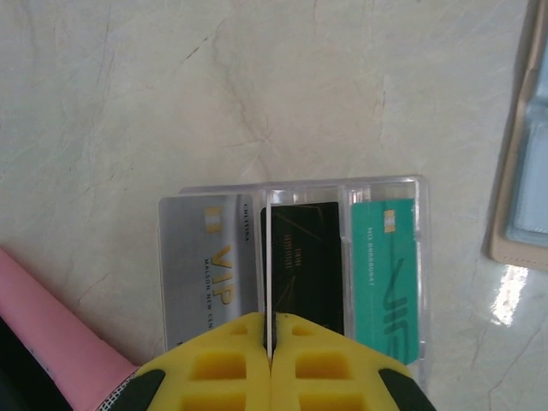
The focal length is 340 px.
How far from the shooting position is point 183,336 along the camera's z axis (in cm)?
13.3

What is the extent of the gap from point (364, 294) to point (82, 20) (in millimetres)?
231

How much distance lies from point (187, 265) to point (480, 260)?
0.509 ft

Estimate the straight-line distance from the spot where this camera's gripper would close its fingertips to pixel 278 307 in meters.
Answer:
0.049

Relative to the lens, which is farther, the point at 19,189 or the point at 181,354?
the point at 19,189

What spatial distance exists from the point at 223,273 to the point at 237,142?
0.278ft

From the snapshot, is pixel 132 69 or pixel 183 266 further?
pixel 132 69

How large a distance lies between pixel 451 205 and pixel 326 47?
112mm

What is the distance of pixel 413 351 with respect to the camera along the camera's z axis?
0.557ft

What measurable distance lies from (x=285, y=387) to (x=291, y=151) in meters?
0.150

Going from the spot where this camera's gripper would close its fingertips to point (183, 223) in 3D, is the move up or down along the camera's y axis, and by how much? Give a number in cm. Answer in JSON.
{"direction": "up", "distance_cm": 2.9}

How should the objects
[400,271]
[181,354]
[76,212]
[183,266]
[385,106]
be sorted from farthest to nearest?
[76,212], [385,106], [400,271], [183,266], [181,354]

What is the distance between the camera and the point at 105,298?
21.4 centimetres

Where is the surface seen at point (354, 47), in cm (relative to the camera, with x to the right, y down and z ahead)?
(4.8, -8.9, 18.6)

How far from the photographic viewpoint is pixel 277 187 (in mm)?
193

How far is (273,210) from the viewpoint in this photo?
141mm

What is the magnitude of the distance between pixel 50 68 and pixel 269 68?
0.466 feet

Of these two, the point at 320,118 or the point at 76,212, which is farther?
the point at 76,212

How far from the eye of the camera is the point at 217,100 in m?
0.198

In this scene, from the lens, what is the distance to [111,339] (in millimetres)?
214

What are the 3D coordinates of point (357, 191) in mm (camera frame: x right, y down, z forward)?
(48, -8, 184)

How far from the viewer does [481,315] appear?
0.598ft

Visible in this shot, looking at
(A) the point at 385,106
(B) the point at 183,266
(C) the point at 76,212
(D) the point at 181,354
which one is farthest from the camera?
(C) the point at 76,212

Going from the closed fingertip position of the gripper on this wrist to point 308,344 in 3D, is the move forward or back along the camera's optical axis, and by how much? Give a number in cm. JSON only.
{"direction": "back", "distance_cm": 2.1}

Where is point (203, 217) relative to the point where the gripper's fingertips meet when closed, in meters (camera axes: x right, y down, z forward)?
(-0.028, -0.031, 0.047)

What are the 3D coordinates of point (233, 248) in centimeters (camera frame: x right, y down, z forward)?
(-1.6, 1.9, 14.8)

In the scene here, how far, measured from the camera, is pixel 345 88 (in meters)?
0.188
